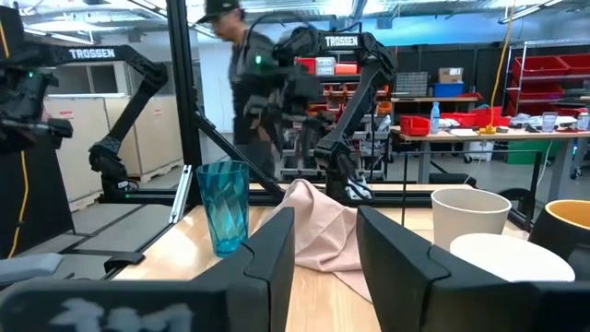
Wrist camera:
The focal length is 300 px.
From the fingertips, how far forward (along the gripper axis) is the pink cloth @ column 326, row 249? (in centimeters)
31.2 cm.
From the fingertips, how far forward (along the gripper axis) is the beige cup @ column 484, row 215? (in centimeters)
17.1 cm.
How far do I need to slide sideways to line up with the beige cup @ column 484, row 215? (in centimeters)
Right 18.2 cm.
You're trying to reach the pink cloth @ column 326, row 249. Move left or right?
Right.
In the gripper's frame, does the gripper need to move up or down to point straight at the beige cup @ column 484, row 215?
Down.
